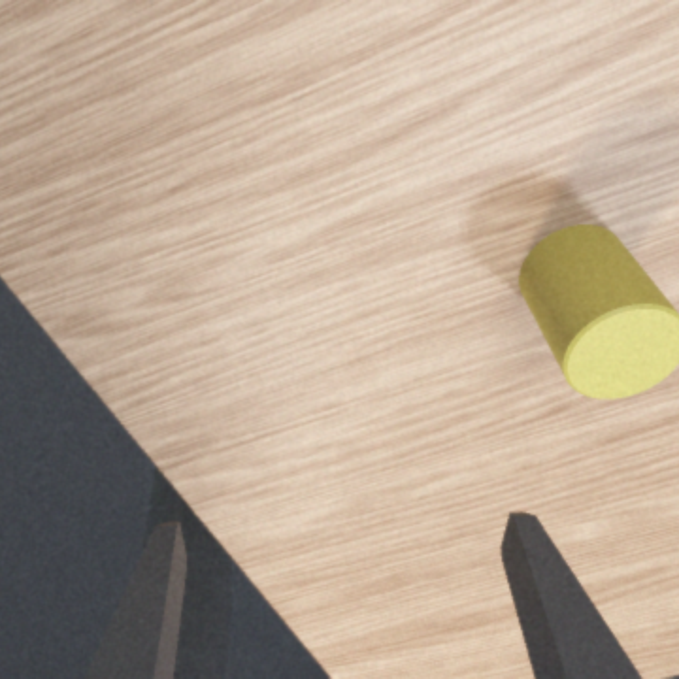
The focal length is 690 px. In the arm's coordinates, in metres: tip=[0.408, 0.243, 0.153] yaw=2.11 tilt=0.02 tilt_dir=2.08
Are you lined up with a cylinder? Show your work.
Cylinder: at (600, 314)
Where the gripper would land: (306, 185)
Offset right in the image: about 0.086 m
Offset up in the image: about -0.022 m
Image right, in the arm's axes = (cos(yaw), sin(yaw)) = (cos(2.11), sin(2.11)) = (-0.513, 0.858)
Image up, in the arm's axes = (-sin(yaw), cos(yaw)) = (-0.858, -0.513)
Move = offset right * image right + offset up * image up = 0.086 * (-0.513, 0.858) + (-0.022) * (-0.858, -0.513) = (-0.025, 0.085) m
Goal = tip + move = (0.408, 0.243) + (-0.025, 0.085) = (0.383, 0.328) m
Distance to move = sqrt((-0.025)^2 + 0.085^2) = 0.089 m
Lined up (within 0.02 m)? 0.089 >= 0.02, so no
